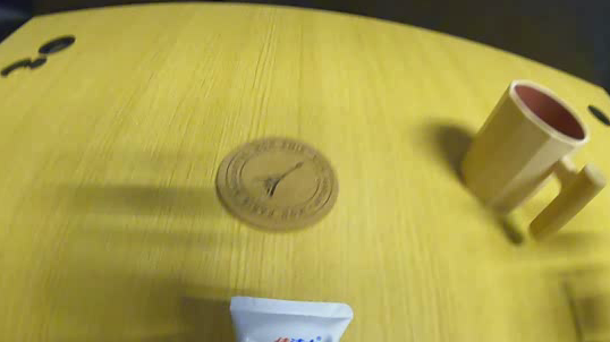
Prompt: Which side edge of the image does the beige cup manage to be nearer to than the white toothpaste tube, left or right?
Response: right

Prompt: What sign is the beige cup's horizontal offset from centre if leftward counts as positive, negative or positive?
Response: negative

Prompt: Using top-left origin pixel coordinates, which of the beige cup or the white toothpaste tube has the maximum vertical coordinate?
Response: the white toothpaste tube

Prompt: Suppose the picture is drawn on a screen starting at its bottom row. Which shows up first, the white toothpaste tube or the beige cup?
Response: the white toothpaste tube

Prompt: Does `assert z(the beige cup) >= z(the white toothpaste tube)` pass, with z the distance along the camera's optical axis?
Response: yes

